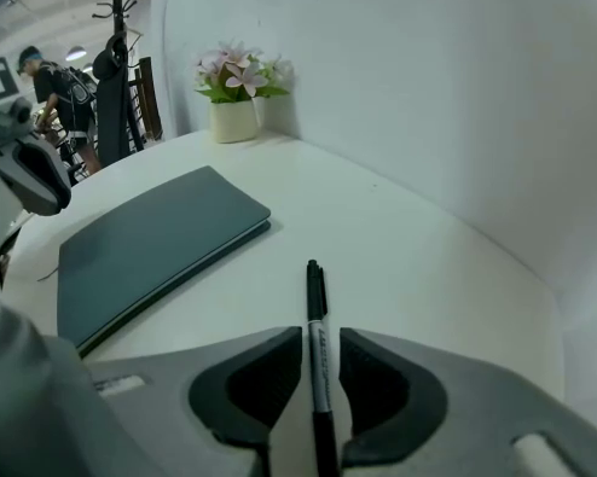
Prompt: Do you have the pen in sight?
Response: yes

